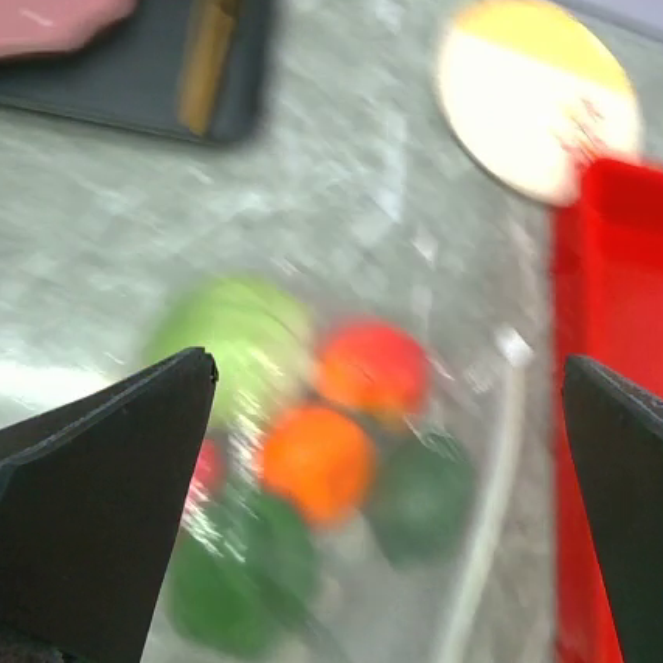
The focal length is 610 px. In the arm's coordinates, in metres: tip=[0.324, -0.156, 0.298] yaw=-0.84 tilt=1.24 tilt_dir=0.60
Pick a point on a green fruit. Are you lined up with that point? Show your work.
Green fruit: at (418, 506)
Going straight down, the gripper lands at: (263, 442)
Error right in the image ≈ 0.097 m
Error up in the image ≈ -0.033 m
Image right, in the arm's axes = (cos(yaw), sin(yaw)) = (cos(-0.84), sin(-0.84)) = (0.667, -0.745)
Image up, in the arm's axes = (-sin(yaw), cos(yaw)) = (0.745, 0.667)
Move = error right × image right + error up × image up = 0.097 × (0.667, -0.745) + (-0.033) × (0.745, 0.667) = (0.040, -0.094) m
Goal = tip + move = (0.324, -0.156) + (0.040, -0.094) = (0.364, -0.250) m
Length of the move = √(0.040² + (-0.094)²) = 0.102 m
Lined up (within 0.02 m)? 0.102 ≥ 0.02, so no
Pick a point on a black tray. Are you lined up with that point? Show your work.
Black tray: at (121, 81)
Going straight down, the gripper lands at: (263, 442)
Error right in the image ≈ -0.117 m
Error up in the image ≈ 0.254 m
Image right, in the arm's axes = (cos(yaw), sin(yaw)) = (cos(-0.84), sin(-0.84)) = (0.667, -0.745)
Image up, in the arm's axes = (-sin(yaw), cos(yaw)) = (0.745, 0.667)
Move = error right × image right + error up × image up = -0.117 × (0.667, -0.745) + 0.254 × (0.745, 0.667) = (0.111, 0.257) m
Goal = tip + move = (0.324, -0.156) + (0.111, 0.257) = (0.435, 0.101) m
Length of the move = √(0.111² + 0.257²) = 0.280 m
Lined up (within 0.02 m)? 0.280 ≥ 0.02, so no
